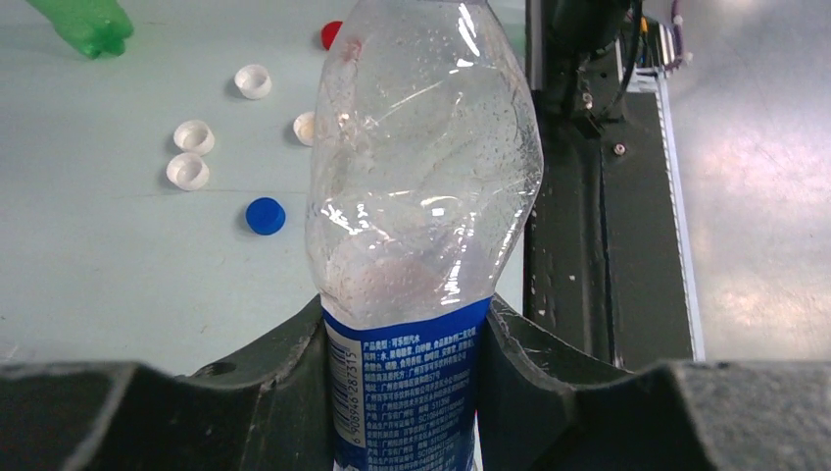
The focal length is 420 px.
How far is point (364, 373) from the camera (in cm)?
9.5
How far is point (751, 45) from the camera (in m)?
0.429
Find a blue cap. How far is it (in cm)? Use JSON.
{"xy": [264, 213], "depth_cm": 34.8}
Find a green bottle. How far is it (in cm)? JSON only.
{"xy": [90, 22], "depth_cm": 38.7}
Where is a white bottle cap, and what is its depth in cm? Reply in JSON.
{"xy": [252, 78], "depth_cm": 40.5}
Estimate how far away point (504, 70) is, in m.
0.102
